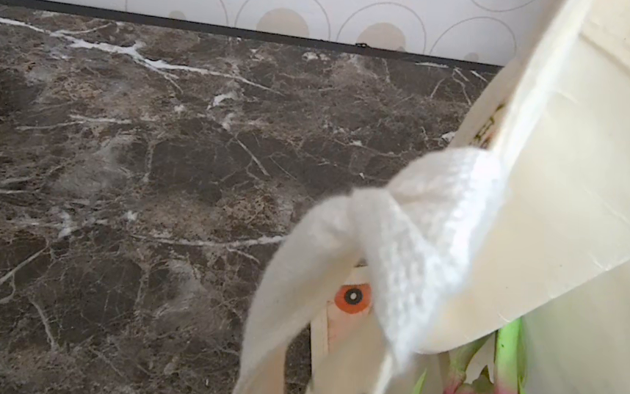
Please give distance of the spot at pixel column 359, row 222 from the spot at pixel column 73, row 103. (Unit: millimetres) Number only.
393
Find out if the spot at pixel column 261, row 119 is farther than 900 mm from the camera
No
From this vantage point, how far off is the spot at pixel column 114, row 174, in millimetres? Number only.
381
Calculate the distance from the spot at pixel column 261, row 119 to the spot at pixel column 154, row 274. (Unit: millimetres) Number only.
159
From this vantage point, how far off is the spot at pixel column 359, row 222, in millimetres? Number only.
85
